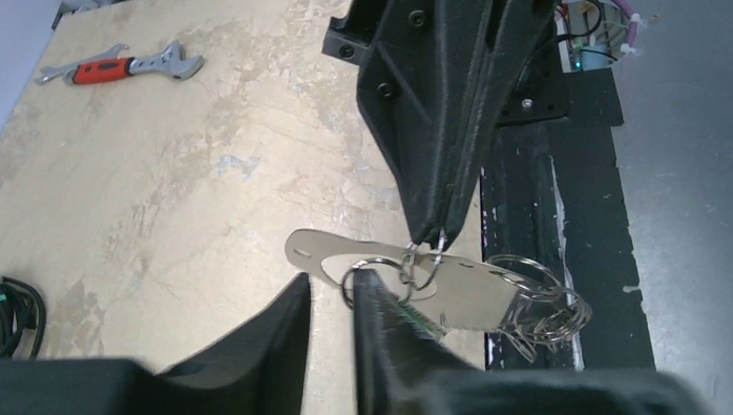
What's the distance from my viewpoint to the spot at (485, 13)? Roughly is fine. Answer: About 13 cm.
What's the camera's distance to the spot at (104, 294)? Roughly is fine. Answer: 48 cm, roughly.
What's the depth to the spot at (699, 333)? Roughly is fine. Answer: Somewhere near 31 cm.
I want to know how far the spot at (55, 88) is from the camera. Roughly is fine. Answer: Depth: 69 cm.
depth of the spot at (93, 345)
Roughly is fine. Answer: 45 cm, roughly.
What's the depth of the spot at (135, 305) in this frame? Roughly is fine. Answer: That's 46 cm.
Find the distance between the spot at (439, 266) and the camera. Roughly is fine. Answer: It's 15 cm away.
